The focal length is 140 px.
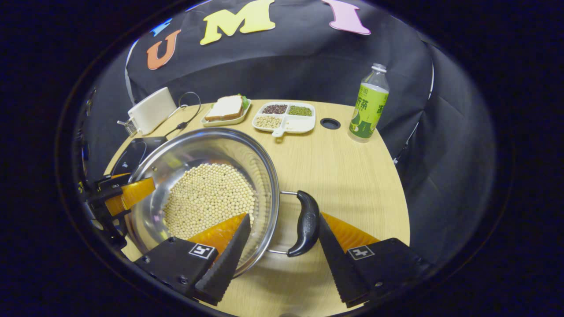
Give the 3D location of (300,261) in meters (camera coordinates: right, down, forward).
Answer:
(0.024, 0.156, 0.150)

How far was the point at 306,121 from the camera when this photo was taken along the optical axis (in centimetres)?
34.5

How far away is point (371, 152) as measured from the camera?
28.1 centimetres

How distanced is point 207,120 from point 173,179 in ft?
0.779

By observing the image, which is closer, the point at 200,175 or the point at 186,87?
the point at 200,175

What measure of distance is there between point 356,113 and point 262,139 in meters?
0.226

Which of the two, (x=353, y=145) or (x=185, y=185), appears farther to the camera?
(x=353, y=145)

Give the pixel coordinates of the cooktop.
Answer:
[132,154]

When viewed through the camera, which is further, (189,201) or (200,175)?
(200,175)

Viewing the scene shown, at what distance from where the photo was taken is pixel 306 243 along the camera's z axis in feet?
0.369

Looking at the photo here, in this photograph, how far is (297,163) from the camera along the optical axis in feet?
0.891

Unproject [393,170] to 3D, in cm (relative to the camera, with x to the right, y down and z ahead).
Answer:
(24.4, 2.1, 24.3)

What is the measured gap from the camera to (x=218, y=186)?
0.751 ft

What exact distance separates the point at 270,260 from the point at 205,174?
0.205m

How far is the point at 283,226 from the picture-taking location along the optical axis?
0.625 ft

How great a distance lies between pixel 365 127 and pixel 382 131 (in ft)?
1.558

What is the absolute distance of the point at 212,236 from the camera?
90mm

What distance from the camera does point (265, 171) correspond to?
166mm
